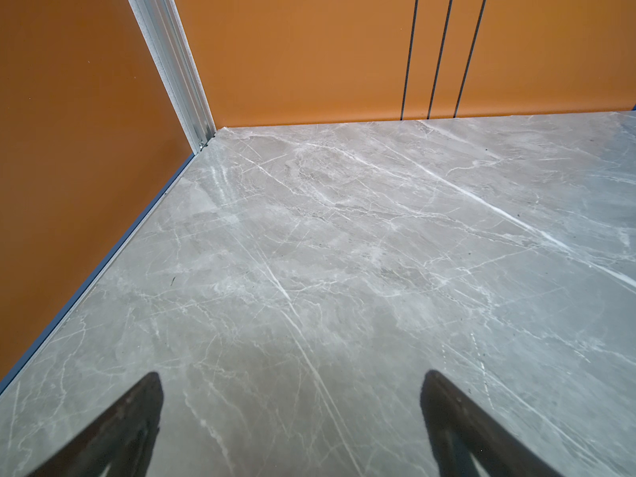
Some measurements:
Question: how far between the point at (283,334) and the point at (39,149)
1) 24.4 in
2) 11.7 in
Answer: 2) 11.7 in

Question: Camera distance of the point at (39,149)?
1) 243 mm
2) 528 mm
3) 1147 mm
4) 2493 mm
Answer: 1) 243 mm

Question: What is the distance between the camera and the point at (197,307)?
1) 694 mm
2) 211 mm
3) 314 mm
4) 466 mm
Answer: 2) 211 mm

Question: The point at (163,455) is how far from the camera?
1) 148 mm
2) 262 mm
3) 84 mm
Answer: 1) 148 mm

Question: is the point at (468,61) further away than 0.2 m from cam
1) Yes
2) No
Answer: 1) Yes

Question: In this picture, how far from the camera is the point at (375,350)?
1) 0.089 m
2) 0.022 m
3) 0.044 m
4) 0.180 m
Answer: 4) 0.180 m

